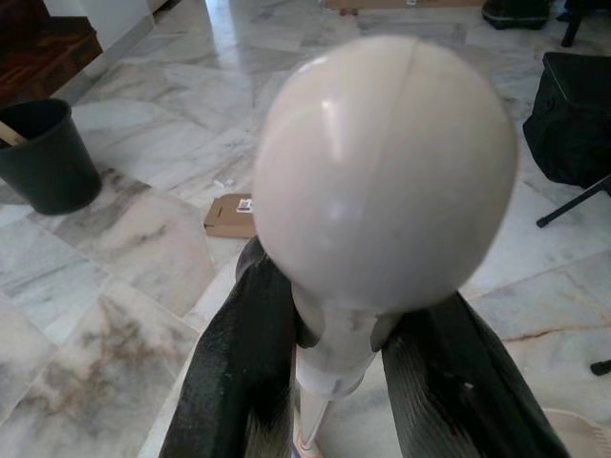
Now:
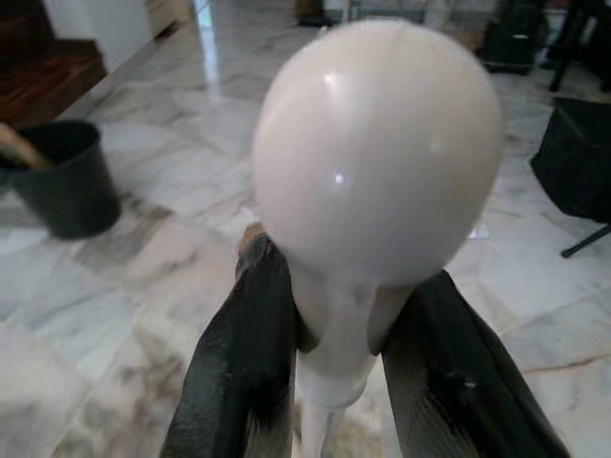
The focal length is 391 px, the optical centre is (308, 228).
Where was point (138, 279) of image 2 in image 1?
[109, 250]
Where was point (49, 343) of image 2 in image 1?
[23, 310]
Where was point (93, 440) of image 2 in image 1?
[50, 396]
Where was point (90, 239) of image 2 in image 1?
[70, 214]
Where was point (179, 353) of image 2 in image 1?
[137, 320]
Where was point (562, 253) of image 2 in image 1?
[537, 222]
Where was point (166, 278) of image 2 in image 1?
[135, 249]
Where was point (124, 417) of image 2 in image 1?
[81, 376]
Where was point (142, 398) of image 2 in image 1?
[99, 360]
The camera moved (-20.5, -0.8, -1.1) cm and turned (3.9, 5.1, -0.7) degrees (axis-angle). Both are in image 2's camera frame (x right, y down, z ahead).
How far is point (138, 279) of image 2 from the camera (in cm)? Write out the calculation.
In image 1: (109, 250)
Lens distortion: small
Without the rotation = (109, 250) rotated by (-3.9, -5.1, 0.7) degrees = (61, 276)
Disparity in x = 61 - 138 = -77 px
Pixels from centre = 61 - 308 = -247 px
Depth = (focal length * move right - pixels from centre * move ahead) / disparity = (391 * (-20.5) - (-247) * (-1.1)) / (-77) = (-8015.5 - 271.7) / (-77) = -8287.2 / (-77) = 107.6 cm
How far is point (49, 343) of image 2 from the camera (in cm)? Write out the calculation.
In image 1: (23, 310)
Lens distortion: small
Without the rotation = (23, 310) rotated by (-3.9, -5.1, 0.7) degrees = (-41, 341)
Disparity in x = -41 - 49 = -90 px
Pixels from centre = -41 - 308 = -349 px
Depth = (focal length * move right - pixels from centre * move ahead) / disparity = (391 * (-20.5) - (-349) * (-1.1)) / (-90) = (-8015.5 - 383.9) / (-90) = -8399.4 / (-90) = 93.3 cm
